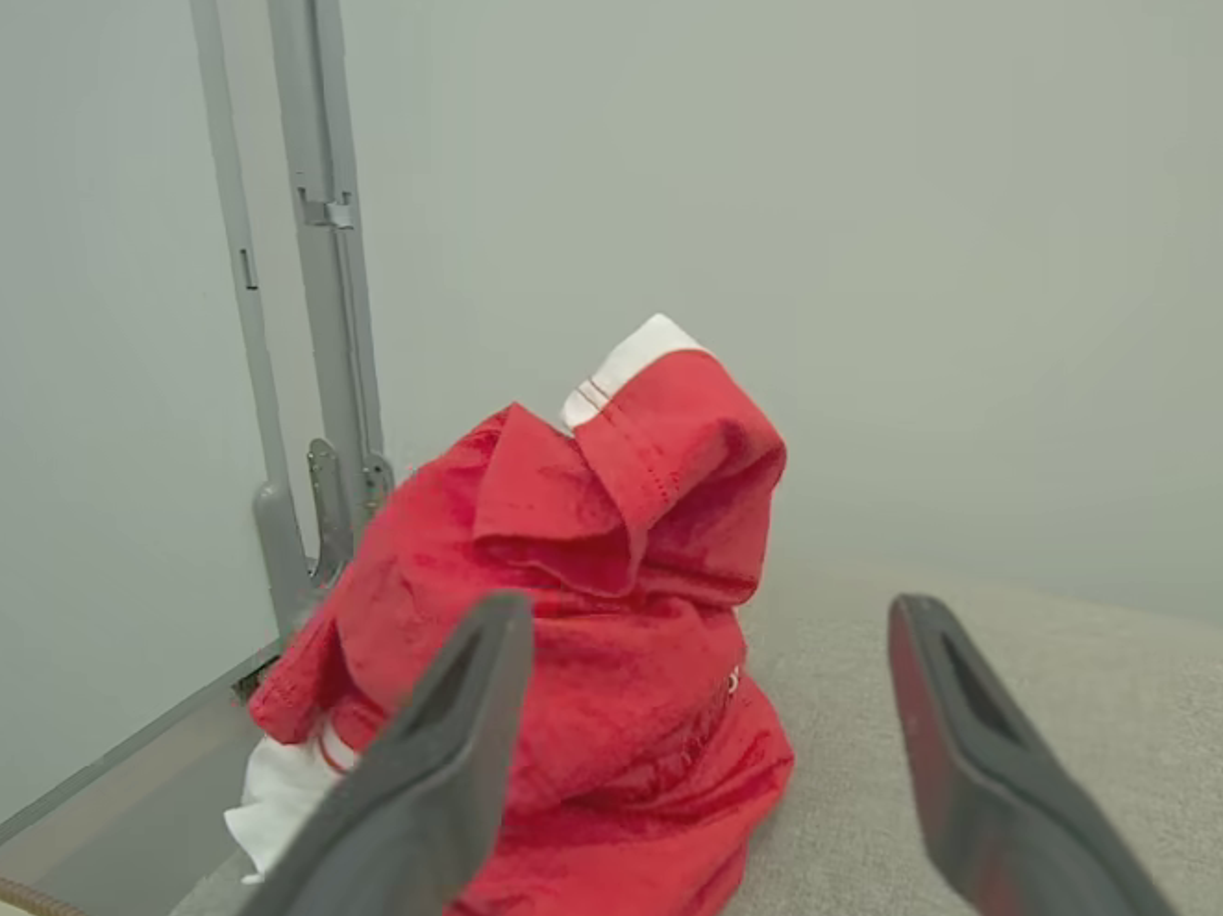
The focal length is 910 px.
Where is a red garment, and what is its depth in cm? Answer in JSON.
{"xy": [609, 517], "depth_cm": 25.2}
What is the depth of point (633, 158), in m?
0.751
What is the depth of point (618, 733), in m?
0.254
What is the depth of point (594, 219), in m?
0.784
